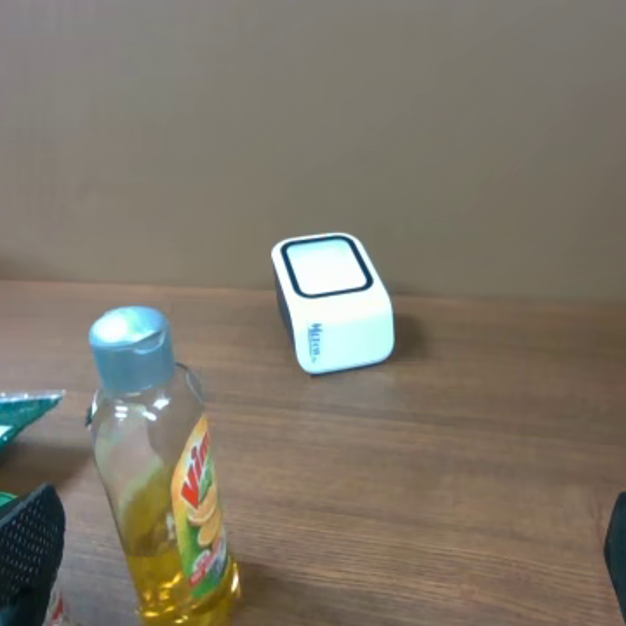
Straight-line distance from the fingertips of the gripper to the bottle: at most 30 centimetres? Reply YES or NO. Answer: YES.
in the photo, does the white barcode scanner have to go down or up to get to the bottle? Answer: down
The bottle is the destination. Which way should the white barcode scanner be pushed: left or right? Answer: left
